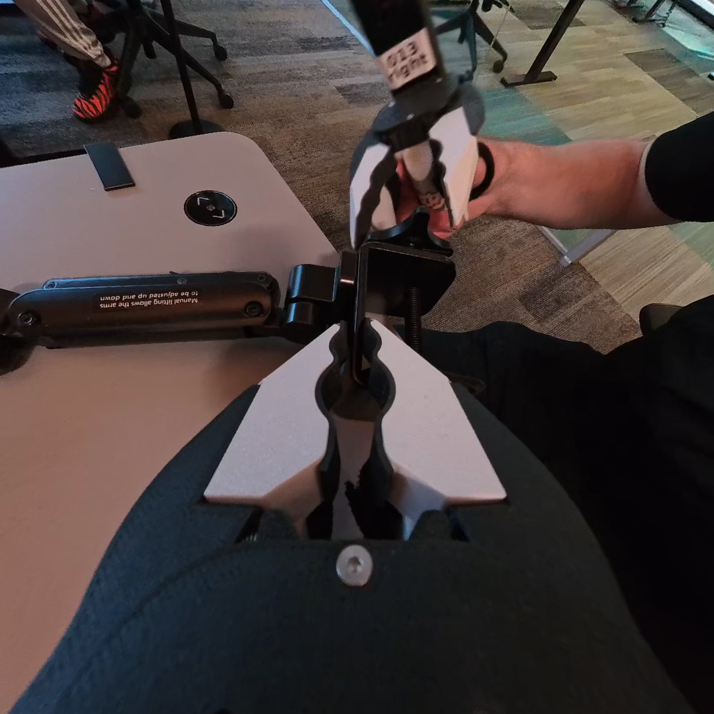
The camera depth at the point at 181,344 is 17.6 cm.
Seen from the camera, the point at 518,91 lies further off than the point at 263,111 by about 62.9 cm.
Between the point at 385,464 and the point at 198,175, the more distant from the lens is the point at 198,175.
In this image, the depth of the point at 264,458 is roughly 7.1 cm.
From the viewpoint of this photo, the point at 123,639 is 4.2 cm away.
The straight-line distance between the point at 264,458 and the point at 123,639 is 3.5 cm.
